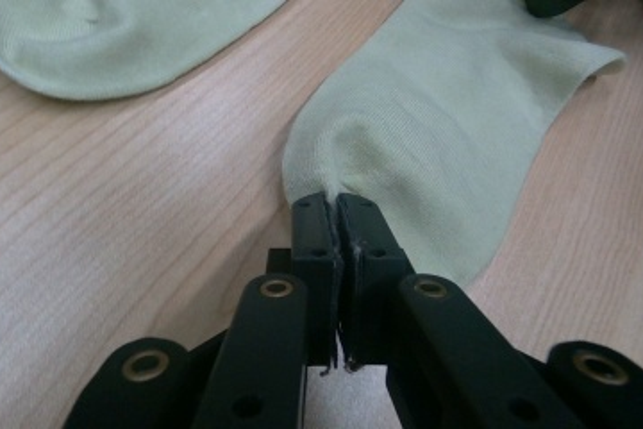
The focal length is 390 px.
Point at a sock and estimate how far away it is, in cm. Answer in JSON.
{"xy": [418, 129], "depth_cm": 12.6}
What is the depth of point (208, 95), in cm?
12.6
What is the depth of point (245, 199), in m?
0.114
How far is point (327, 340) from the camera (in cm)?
7.6
